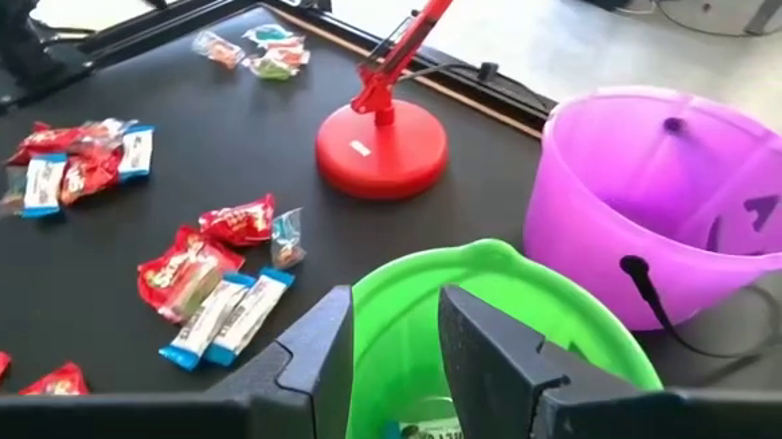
Swinging the camera left or right would put the purple basket @ <657, 183> farther from the centre of view. Which is it?
1: right 2: left
2
To spot the red candy @ <237, 226> near the end of an edge-to-edge sweep of the photo, should the sweep begin at the left or right edge?
1: right 2: left
1
